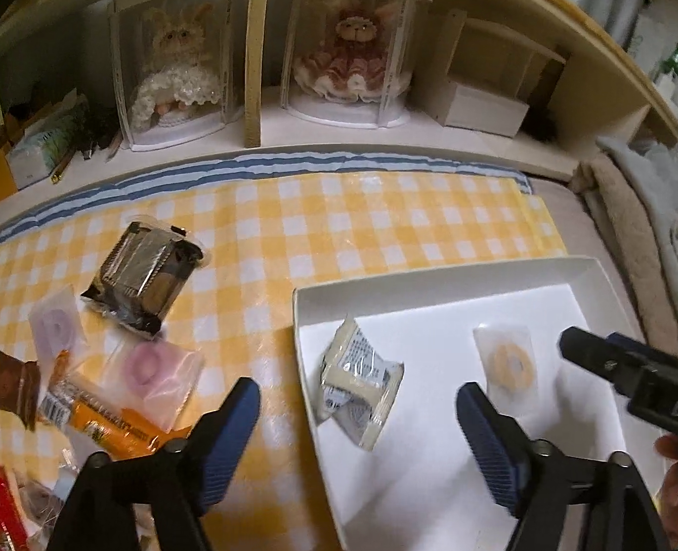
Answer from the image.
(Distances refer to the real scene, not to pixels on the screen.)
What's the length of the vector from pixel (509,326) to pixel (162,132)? Estimated: 374 millimeters.
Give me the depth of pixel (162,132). Around 273 millimeters.
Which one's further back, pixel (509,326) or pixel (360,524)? I think pixel (509,326).
